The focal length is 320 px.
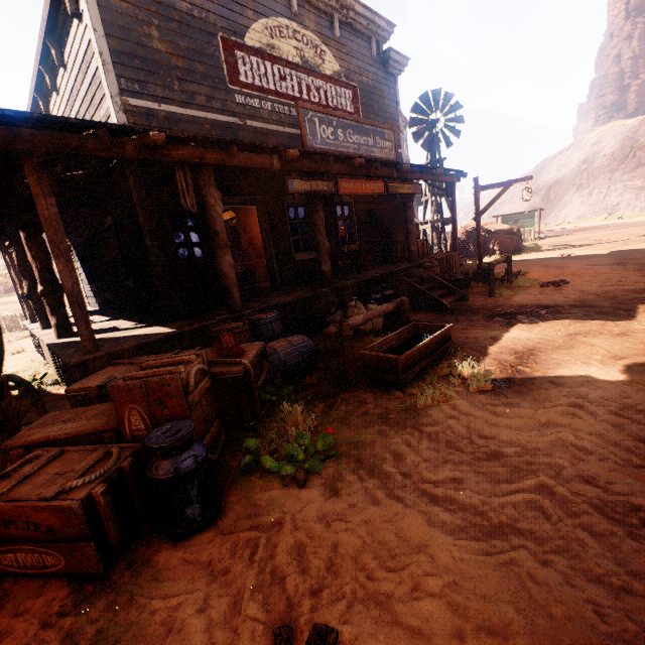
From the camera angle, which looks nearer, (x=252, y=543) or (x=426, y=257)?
(x=252, y=543)

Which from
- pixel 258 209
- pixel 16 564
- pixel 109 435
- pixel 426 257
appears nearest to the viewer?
pixel 16 564

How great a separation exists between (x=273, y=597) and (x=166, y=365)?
2.06m

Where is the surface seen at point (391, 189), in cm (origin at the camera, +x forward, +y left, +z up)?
(871, -186, 358)

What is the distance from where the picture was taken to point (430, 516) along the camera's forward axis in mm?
2256

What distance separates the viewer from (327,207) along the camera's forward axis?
9766 mm

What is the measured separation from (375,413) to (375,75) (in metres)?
12.2

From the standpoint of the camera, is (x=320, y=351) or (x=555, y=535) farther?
(x=320, y=351)

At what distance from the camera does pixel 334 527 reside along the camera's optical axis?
2270 mm

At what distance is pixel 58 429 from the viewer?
2949 millimetres

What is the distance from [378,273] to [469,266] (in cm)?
659

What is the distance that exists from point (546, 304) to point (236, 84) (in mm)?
8605

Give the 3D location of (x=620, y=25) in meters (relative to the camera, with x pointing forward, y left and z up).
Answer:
(60.16, -55.55, 55.36)

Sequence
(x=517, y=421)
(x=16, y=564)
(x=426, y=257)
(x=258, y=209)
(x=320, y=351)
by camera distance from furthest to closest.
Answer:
(x=426, y=257), (x=258, y=209), (x=320, y=351), (x=517, y=421), (x=16, y=564)

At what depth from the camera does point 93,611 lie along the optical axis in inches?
76.4

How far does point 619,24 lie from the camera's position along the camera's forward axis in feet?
198

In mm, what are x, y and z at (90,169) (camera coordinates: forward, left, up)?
(6590, 4747, 3120)

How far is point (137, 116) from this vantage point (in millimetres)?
6082

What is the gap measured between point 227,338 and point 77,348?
2802mm

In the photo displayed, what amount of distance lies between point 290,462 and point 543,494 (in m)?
2.04

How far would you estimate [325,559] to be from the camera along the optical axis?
2041 millimetres

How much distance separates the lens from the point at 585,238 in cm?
2030

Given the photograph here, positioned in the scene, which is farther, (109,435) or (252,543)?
(109,435)
